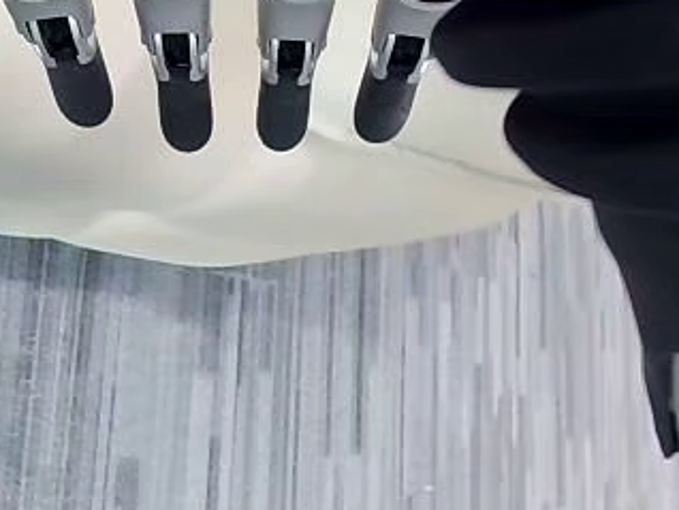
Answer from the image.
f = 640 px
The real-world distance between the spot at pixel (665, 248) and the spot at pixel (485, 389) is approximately one thousand one hundred five millimetres.
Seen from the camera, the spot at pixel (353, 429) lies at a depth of nine hundred ten millimetres.
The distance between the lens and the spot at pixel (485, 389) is one thousand one hundred twenty-two millimetres.
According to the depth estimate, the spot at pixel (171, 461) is seven hundred fifteen millimetres from the camera.
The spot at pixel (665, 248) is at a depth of sixty-two millimetres.
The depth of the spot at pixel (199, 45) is one hundred fifty-two millimetres.
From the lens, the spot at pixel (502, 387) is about one thousand one hundred sixty-one millimetres away.
